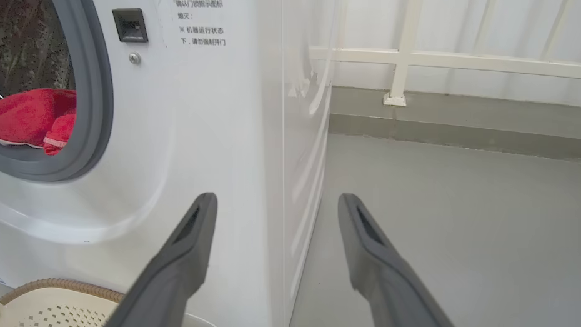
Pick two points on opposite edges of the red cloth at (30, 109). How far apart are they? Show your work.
True size ≈ 7.0 cm
Opposite edges: (27, 145), (32, 89)
Size in the image = √((32 − 27)² + (145 − 89)²) = 56 px
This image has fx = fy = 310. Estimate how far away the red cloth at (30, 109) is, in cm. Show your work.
Depth = focal length × true size / size in the image = 310 × 7.0 / 56 = 38.8 cm
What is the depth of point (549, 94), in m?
1.033
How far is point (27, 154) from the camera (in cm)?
37.0
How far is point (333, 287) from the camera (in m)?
0.575
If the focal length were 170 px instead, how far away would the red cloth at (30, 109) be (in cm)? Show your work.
Depth = focal length × true size / size in the image = 170 × 7.0 / 56 = 21.2 cm
